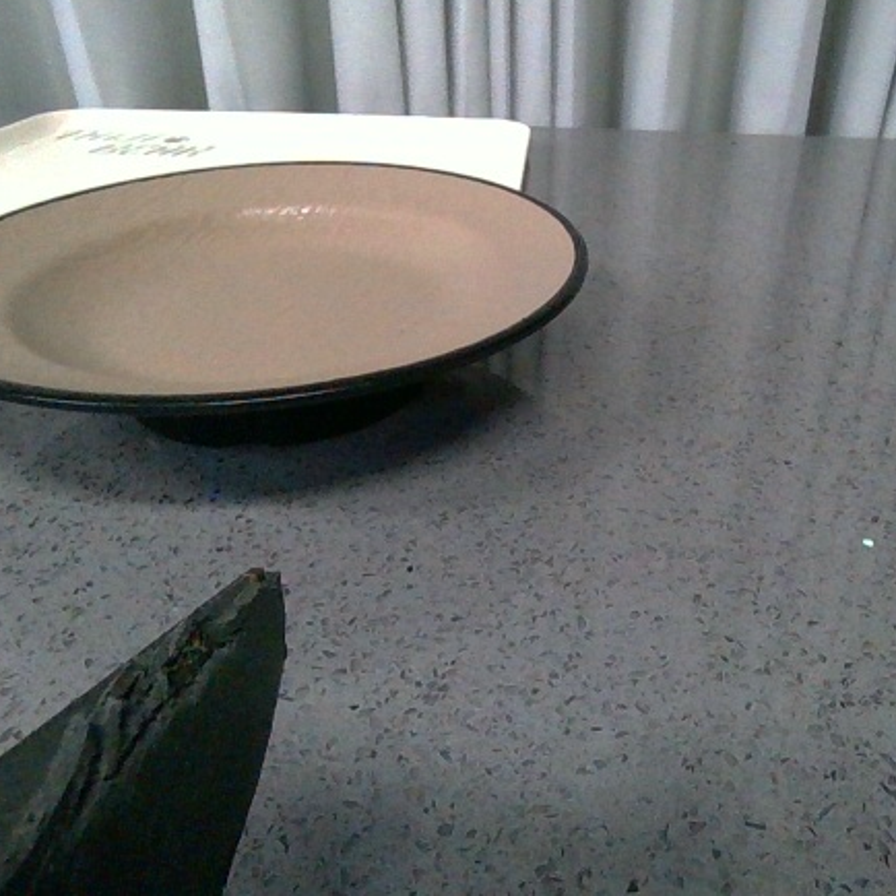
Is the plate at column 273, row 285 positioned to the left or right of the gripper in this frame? Left
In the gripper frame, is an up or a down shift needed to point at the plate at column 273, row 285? Down
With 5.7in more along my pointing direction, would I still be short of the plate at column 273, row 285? Yes
